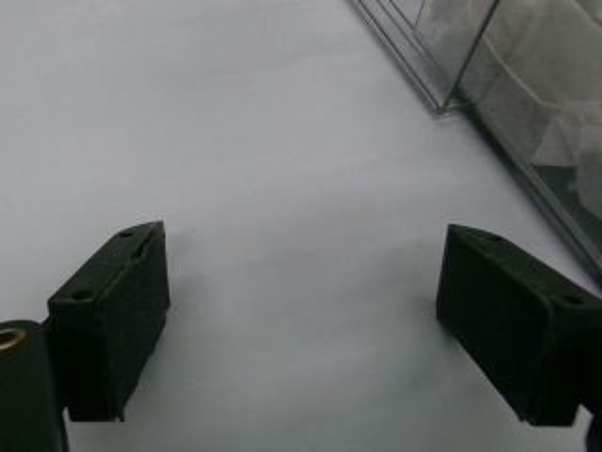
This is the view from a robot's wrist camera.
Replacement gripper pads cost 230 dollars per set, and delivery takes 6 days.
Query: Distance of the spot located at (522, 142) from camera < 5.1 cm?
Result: No.
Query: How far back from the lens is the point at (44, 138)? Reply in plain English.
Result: About 12.9 cm.
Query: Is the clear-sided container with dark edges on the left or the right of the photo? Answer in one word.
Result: Right
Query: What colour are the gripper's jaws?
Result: Black
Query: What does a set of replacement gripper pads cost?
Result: 230 dollars
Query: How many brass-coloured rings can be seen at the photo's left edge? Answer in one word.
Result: One
